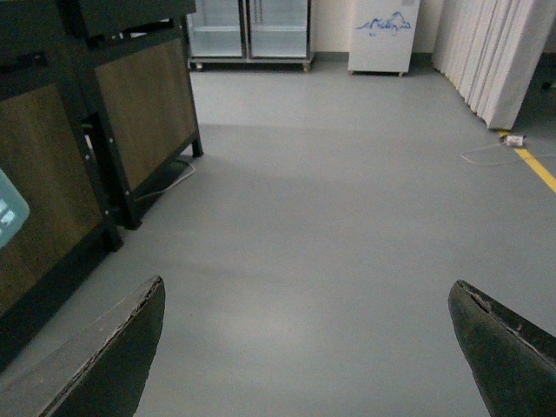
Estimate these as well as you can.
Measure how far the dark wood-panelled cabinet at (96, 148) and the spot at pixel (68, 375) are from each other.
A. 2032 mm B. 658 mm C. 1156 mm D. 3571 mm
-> C. 1156 mm
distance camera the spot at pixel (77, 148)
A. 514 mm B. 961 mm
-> B. 961 mm
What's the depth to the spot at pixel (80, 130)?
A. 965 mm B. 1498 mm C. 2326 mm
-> A. 965 mm
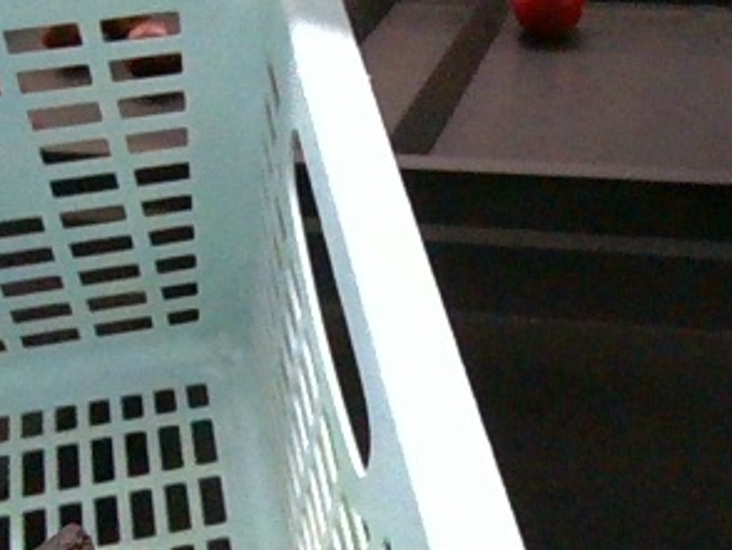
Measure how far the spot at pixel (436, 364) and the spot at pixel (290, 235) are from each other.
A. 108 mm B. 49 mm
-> A. 108 mm
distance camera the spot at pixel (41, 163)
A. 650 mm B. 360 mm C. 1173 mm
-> B. 360 mm
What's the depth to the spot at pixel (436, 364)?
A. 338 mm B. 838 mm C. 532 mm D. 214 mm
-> D. 214 mm
